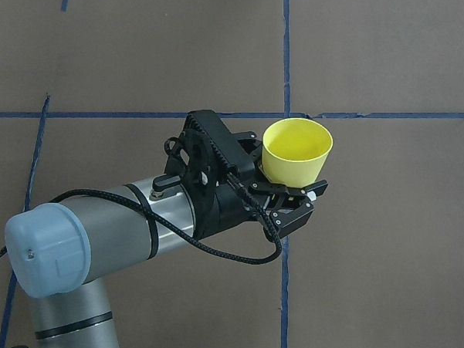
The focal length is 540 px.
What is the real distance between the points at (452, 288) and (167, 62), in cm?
59.6
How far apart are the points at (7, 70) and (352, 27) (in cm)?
60.4
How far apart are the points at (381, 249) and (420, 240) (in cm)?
6.2
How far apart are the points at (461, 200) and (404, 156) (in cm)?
11.3
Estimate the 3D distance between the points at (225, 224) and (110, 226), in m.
0.12
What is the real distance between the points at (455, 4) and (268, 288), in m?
0.61
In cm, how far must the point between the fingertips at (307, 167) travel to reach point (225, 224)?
14.6
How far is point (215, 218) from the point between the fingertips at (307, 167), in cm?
16.1
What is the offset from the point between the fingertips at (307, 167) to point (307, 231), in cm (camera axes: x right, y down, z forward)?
0.3, 9.3, 17.4
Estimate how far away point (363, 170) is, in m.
0.86
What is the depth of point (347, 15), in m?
0.97
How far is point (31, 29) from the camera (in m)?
0.95
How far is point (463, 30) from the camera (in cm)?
96.6
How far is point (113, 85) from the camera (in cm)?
91.5
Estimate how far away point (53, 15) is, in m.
0.97
